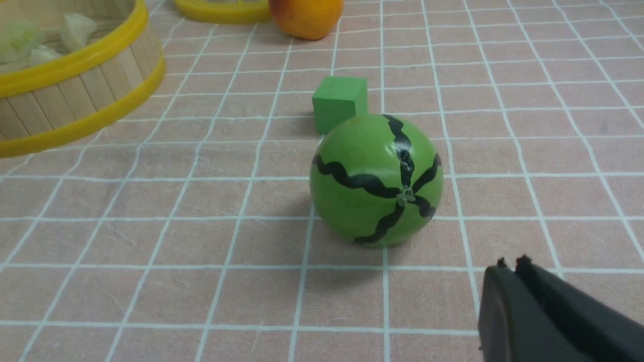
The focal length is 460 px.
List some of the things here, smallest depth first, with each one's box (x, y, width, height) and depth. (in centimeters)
green toy watermelon: [310, 115, 133, 132]; 22.4 cm
green block: [312, 76, 57, 59]; 33.5 cm
yellow rimmed basket: [0, 0, 166, 158]; 36.6 cm

